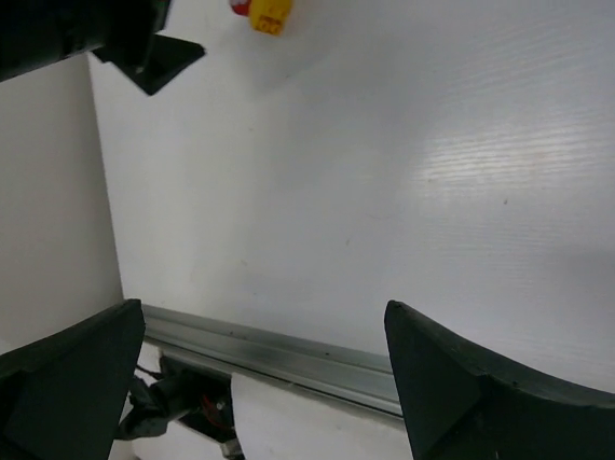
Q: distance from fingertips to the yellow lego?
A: ~35.5 cm.
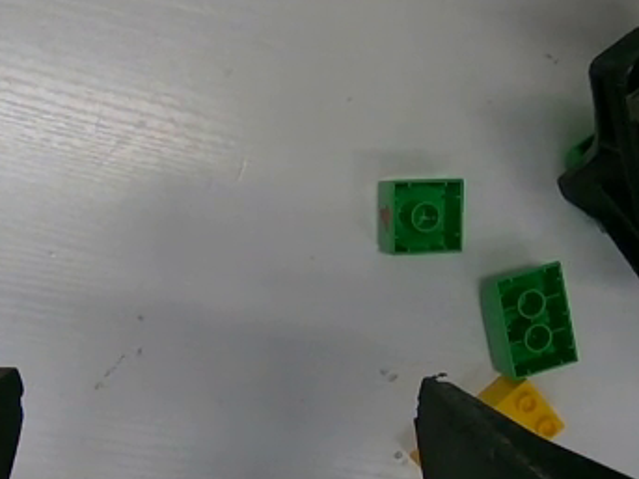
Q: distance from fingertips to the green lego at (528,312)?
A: ~22.3 cm.
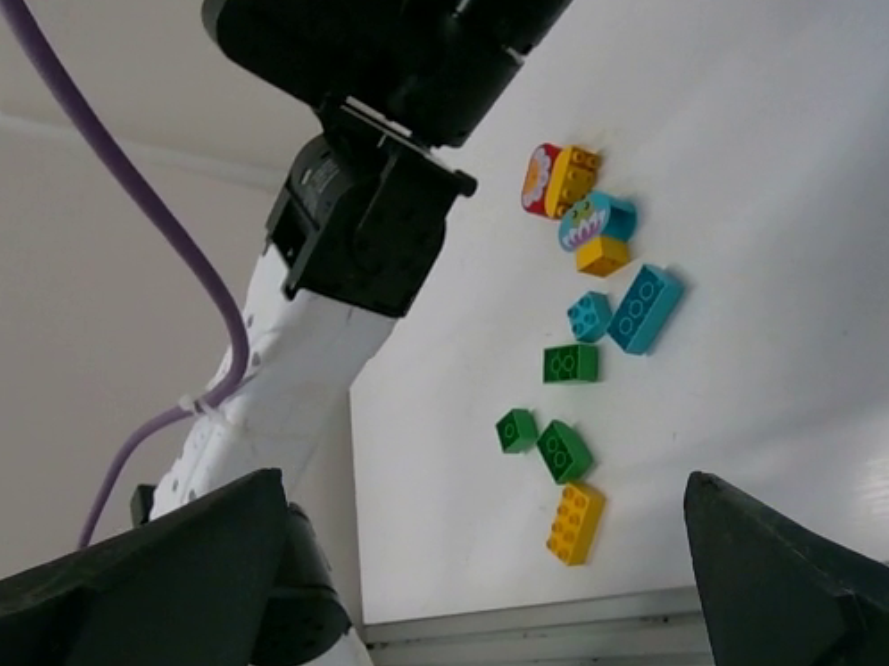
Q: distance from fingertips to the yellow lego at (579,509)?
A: ~44.0 cm.
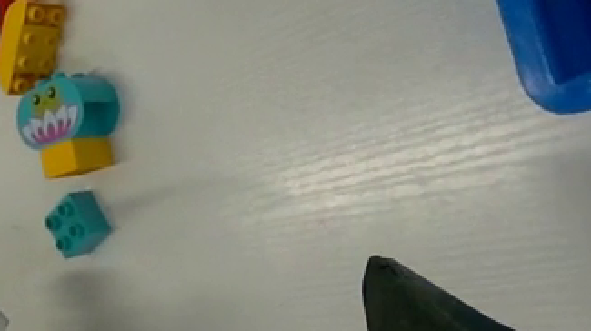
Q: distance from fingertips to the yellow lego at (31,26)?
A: ~34.4 cm.
